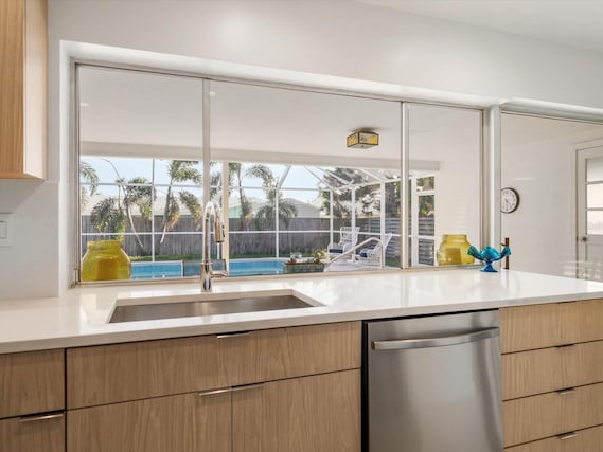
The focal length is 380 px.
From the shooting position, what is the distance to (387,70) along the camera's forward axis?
207 cm

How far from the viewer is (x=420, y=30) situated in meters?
2.15

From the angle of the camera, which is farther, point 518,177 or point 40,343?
point 518,177

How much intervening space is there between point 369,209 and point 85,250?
1597 millimetres

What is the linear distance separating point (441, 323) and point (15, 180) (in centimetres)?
175

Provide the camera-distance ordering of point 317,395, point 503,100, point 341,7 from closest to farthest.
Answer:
point 317,395 → point 341,7 → point 503,100

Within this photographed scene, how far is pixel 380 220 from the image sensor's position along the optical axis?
2.42m

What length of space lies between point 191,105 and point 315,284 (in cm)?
112

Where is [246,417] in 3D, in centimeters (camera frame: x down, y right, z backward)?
(59, -17, -117)

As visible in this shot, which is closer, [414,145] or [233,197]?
[233,197]

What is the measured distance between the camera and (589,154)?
9.84ft

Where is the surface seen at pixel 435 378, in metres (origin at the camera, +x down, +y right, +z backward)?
(0.56, 0.49, -1.42)

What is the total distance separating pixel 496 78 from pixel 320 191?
4.16ft

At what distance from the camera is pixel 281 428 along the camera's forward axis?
3.98ft

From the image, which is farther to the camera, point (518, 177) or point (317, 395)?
point (518, 177)

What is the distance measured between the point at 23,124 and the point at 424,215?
2141mm

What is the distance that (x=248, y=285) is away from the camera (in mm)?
1841

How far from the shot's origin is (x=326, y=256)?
88.9 inches

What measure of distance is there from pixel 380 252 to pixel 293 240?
1.86 ft

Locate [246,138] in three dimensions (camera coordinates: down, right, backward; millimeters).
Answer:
(-494, -311, -2126)

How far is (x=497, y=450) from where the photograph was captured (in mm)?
1527

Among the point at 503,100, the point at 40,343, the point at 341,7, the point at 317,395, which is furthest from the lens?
the point at 503,100

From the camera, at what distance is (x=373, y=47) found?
2.04 meters
